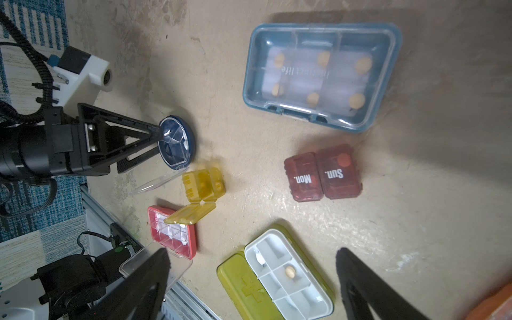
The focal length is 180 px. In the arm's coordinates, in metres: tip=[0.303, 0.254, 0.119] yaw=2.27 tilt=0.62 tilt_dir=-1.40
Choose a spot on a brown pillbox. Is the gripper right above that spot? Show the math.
Brown pillbox: pixel (323, 172)
Spot straight below the gripper: (301, 204)
Offset right in the picture ~ 0.017 m
Offset up in the picture ~ 0.031 m
Picture right, in the arm's axes = (cos(yaw), sin(yaw)) = (cos(2.27), sin(2.27)) = (-0.644, 0.765)
Picture up, in the arm's axes = (-sin(yaw), cos(yaw)) = (-0.765, -0.644)
Move = offset right * picture right + offset up * picture up = 0.017 * (-0.644, 0.765) + 0.031 * (-0.765, -0.644) = (-0.035, -0.007) m
New position = tip + move = (0.303, 0.254) + (-0.035, -0.007) = (0.268, 0.247) m
Distance to move = sqrt((-0.035)**2 + (-0.007)**2) = 0.036 m
Lined up (within 0.02 m)? 0.036 >= 0.02, so no
